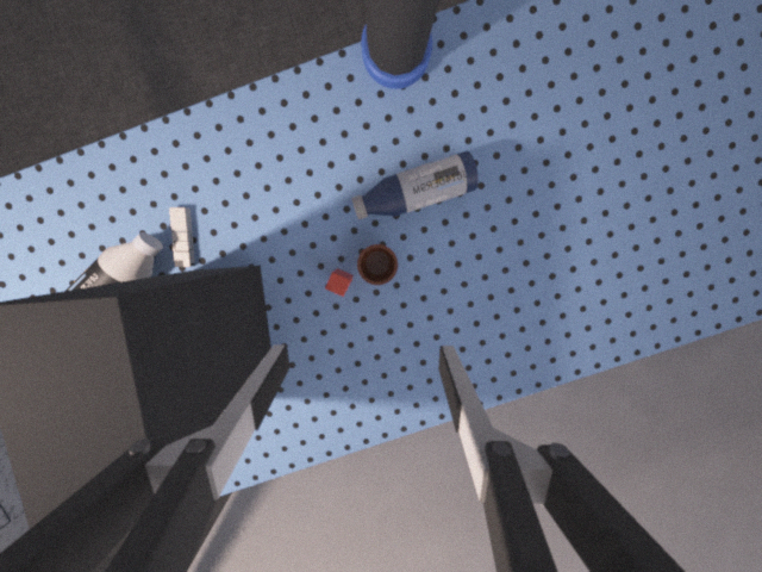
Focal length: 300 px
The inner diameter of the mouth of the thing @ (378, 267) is 1.8 inches.
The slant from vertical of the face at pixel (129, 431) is 90 degrees.
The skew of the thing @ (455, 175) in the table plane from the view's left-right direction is 18 degrees.
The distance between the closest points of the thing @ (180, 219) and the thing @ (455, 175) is 9.0 inches.
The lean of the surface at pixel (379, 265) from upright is 89 degrees.
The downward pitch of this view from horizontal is 81 degrees.
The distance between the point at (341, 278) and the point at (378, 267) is 2.9 inches.
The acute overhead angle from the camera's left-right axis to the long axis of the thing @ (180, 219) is 90 degrees.
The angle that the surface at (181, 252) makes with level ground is 0 degrees.
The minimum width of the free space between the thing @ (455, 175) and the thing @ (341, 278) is 2.9 inches.
